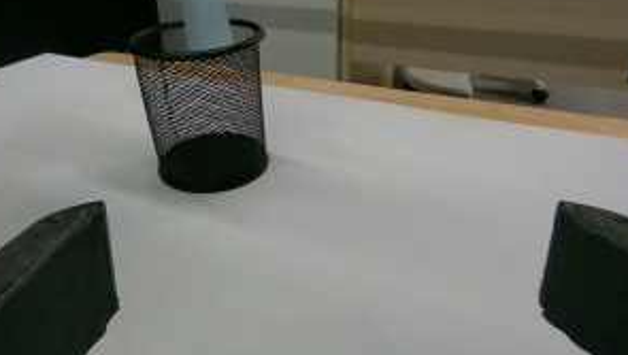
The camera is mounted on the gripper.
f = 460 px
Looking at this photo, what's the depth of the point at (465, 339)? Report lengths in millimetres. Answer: 207
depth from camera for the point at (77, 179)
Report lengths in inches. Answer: 13.0
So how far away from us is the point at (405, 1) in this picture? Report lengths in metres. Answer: 1.407
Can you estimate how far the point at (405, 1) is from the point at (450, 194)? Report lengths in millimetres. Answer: 1235
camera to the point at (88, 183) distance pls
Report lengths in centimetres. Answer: 32.5
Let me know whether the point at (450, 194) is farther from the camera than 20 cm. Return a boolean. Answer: True
